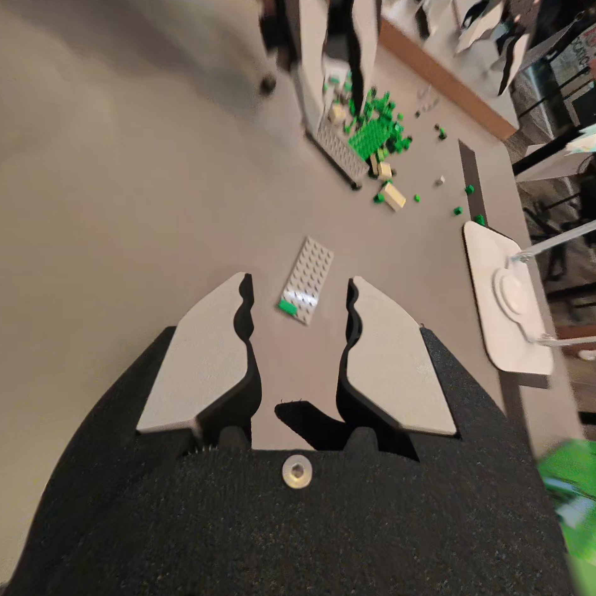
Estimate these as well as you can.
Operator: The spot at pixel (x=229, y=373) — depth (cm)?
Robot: 7.4 cm
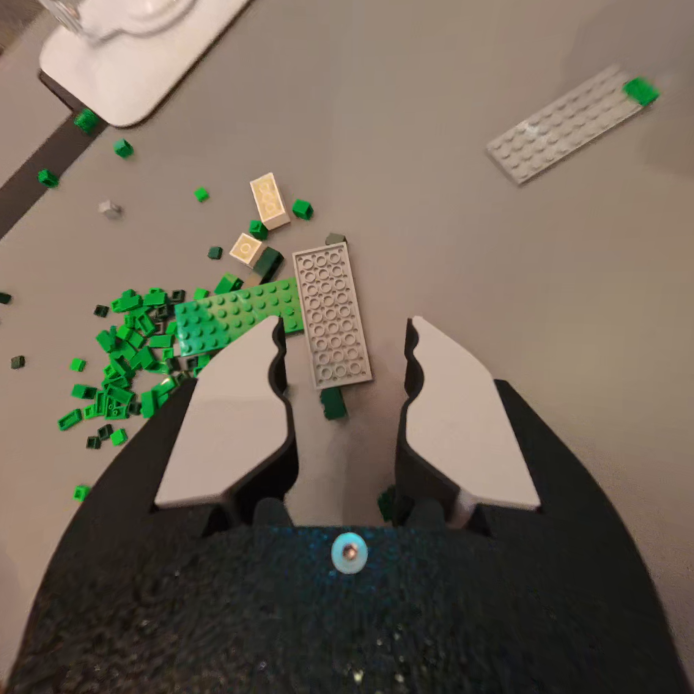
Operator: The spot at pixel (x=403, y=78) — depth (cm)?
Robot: 20.1 cm
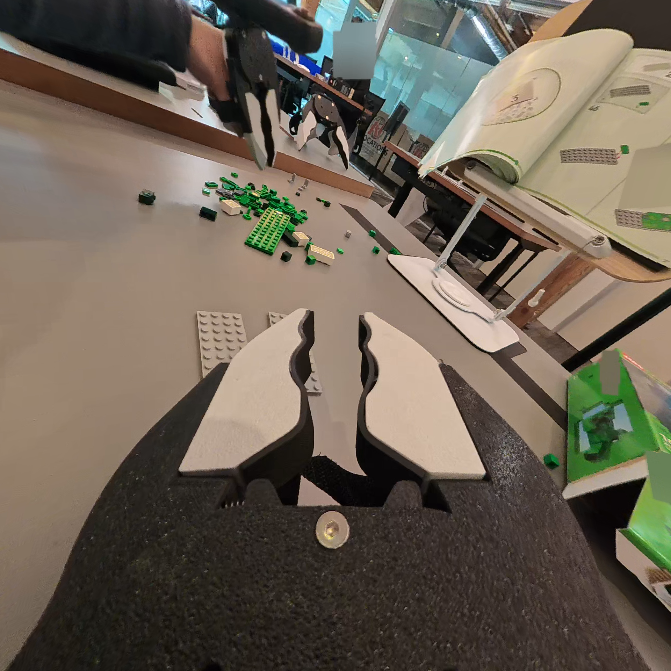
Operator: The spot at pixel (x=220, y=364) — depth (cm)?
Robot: 9.3 cm
